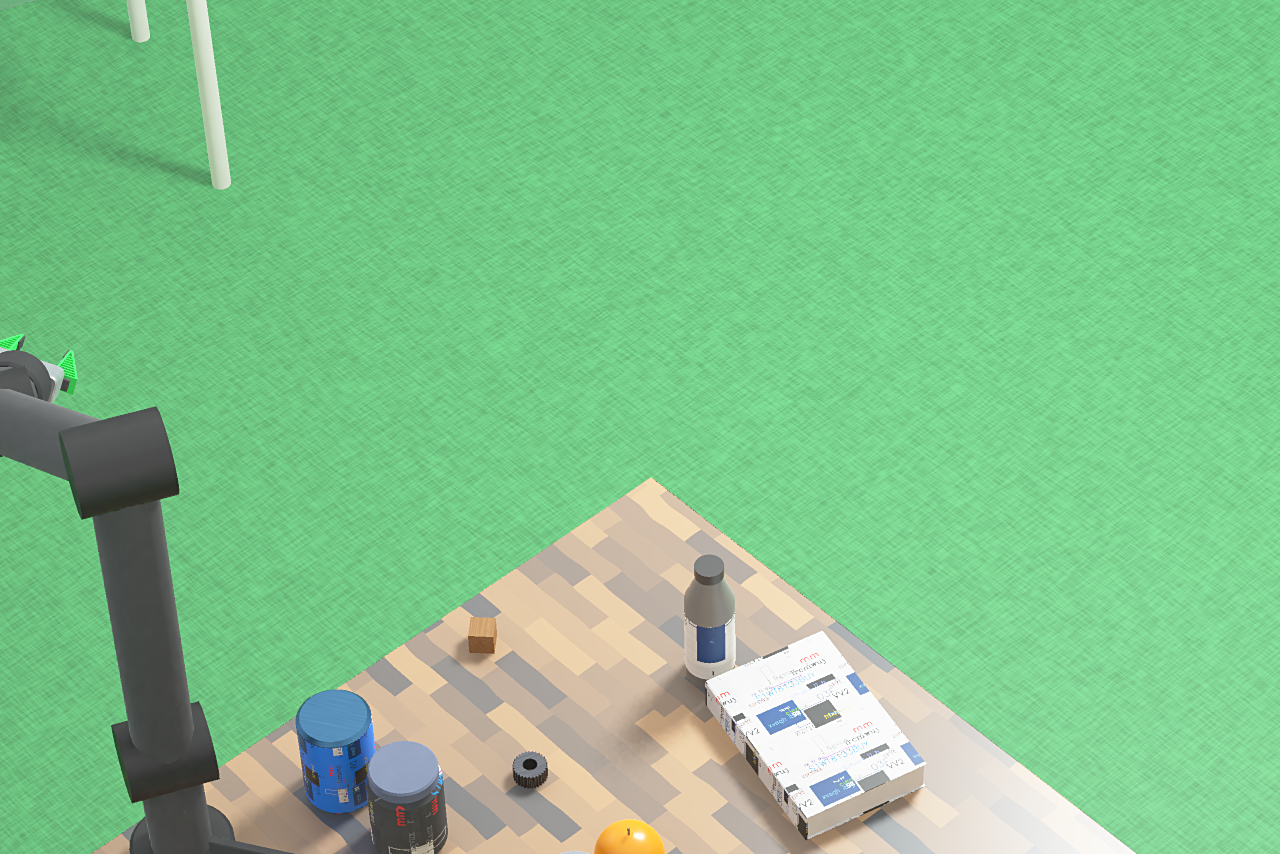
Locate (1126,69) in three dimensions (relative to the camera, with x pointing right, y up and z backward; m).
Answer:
(0.740, 0.544, -5.335)

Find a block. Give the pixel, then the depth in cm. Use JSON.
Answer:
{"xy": [482, 635], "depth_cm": 358.5}

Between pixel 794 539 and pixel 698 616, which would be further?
pixel 794 539

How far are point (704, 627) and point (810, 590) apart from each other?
1.115m

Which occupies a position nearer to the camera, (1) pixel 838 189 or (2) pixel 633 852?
(2) pixel 633 852

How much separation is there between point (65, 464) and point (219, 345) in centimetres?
198.7

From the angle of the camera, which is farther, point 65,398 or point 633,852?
point 65,398

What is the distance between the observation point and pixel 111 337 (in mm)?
4965

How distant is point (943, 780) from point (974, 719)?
3.196ft

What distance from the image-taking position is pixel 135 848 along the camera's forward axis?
3.389m

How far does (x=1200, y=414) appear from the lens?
4.813 m

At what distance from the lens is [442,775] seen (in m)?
3.376

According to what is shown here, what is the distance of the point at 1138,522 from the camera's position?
183.96 inches

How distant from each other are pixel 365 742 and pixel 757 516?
1373mm

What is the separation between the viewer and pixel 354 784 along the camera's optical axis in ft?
11.246

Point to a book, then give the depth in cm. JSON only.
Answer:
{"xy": [815, 735], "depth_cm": 347.1}

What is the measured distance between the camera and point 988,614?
456.3 cm

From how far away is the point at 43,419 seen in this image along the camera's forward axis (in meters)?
3.062

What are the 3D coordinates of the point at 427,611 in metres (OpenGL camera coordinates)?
(-0.278, -0.241, -4.587)
